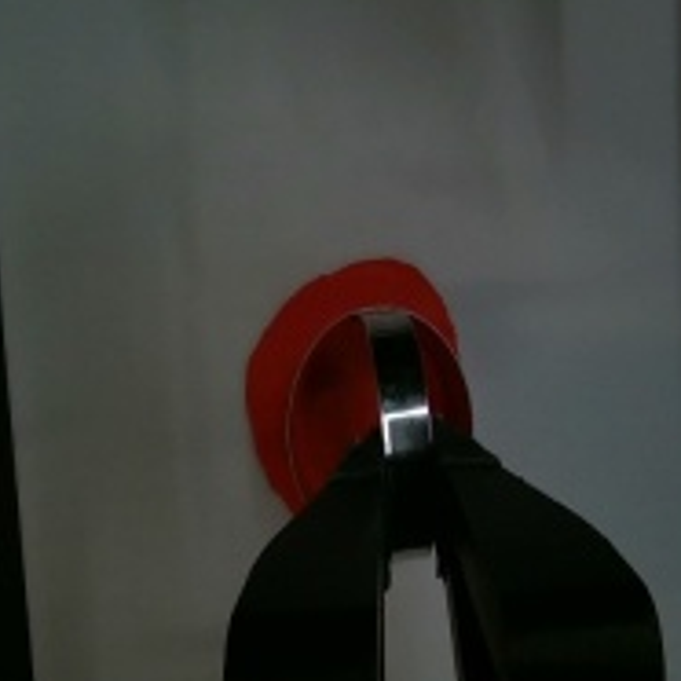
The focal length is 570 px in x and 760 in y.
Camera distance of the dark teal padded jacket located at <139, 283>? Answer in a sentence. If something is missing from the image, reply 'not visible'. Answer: not visible
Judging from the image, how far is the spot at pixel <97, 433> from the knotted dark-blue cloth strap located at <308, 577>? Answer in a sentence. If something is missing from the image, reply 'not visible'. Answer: not visible
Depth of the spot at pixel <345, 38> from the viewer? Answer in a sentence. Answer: In camera coordinates, the spot at pixel <345, 38> has a depth of 9.0 in.
